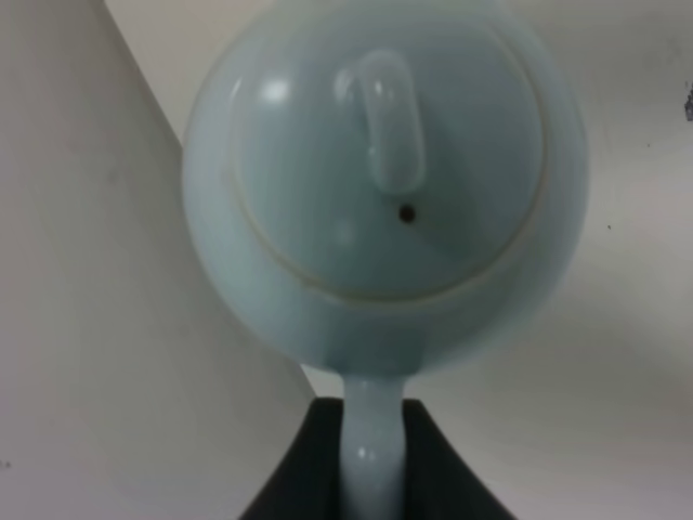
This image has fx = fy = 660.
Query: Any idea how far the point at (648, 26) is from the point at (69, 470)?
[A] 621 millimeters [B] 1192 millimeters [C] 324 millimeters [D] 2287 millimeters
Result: C
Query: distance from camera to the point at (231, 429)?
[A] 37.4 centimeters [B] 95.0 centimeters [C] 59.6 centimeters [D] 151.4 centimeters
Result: A
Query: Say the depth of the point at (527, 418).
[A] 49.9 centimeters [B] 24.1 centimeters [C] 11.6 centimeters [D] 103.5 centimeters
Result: B
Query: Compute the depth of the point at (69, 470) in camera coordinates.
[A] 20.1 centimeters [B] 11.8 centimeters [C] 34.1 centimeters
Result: C
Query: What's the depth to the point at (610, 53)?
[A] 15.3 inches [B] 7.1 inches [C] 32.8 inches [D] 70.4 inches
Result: B
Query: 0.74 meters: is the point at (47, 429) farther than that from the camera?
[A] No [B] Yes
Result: A
